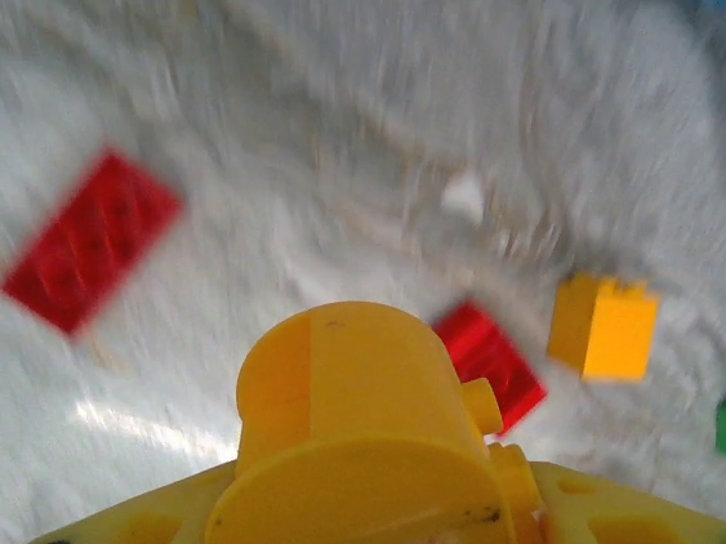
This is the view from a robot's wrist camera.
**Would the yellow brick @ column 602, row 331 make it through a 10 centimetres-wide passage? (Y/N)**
Y.

